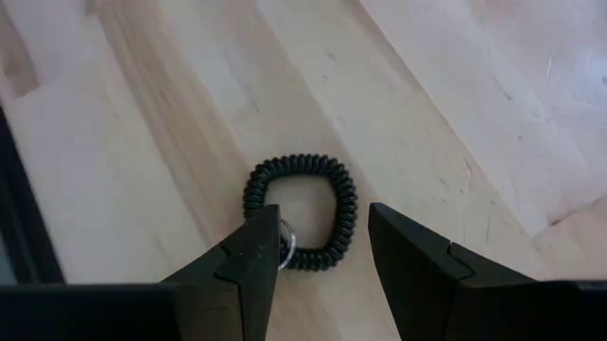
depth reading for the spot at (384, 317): 132 mm
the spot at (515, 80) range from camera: 149 mm
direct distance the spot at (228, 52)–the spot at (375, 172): 99 mm
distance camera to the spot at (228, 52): 164 mm
